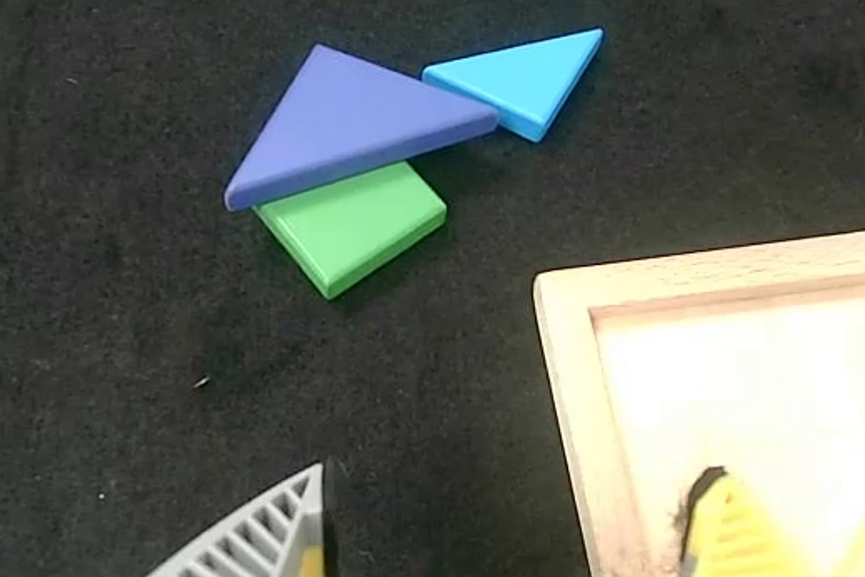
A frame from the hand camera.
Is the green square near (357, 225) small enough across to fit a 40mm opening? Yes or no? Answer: Yes.
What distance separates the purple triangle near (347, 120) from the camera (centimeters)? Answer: Around 17.3cm.
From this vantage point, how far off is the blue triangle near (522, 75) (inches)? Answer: Around 7.3in.
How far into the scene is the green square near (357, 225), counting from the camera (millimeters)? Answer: Around 173mm.
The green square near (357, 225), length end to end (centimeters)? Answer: Around 3.5cm.
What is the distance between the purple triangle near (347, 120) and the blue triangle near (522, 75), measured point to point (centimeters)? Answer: Around 4.7cm.
